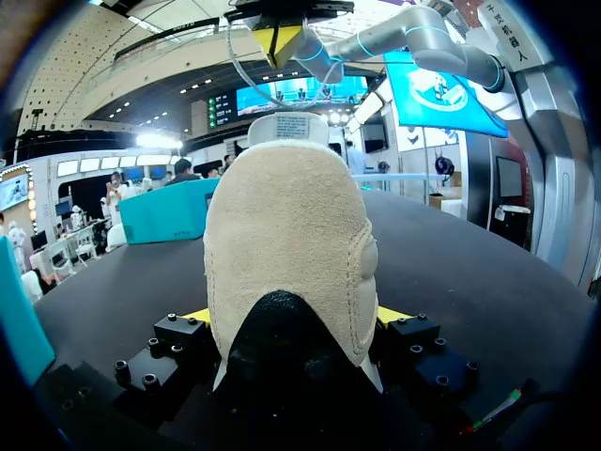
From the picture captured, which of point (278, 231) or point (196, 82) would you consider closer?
point (278, 231)

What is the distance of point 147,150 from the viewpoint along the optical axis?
4540 millimetres

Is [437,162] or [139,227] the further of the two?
[437,162]

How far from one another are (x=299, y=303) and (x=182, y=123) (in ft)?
24.200

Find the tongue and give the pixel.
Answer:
(289, 127)

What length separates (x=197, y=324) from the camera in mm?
75

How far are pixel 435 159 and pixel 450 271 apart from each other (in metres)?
3.973

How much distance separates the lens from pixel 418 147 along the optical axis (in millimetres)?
3425

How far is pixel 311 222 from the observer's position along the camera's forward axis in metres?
0.067

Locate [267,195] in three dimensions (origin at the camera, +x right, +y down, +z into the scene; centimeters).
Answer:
(-1.1, -1.2, 6.7)

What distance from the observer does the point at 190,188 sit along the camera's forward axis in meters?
0.415

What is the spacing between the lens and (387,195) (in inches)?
29.58

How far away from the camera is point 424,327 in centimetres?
6.4

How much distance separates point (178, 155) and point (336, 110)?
5.360m

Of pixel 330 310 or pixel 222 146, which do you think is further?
pixel 222 146

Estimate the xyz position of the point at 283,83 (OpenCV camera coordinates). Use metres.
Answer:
(-0.454, -4.305, 4.647)

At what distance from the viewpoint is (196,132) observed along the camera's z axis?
17.946 feet

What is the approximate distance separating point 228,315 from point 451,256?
11.01 inches
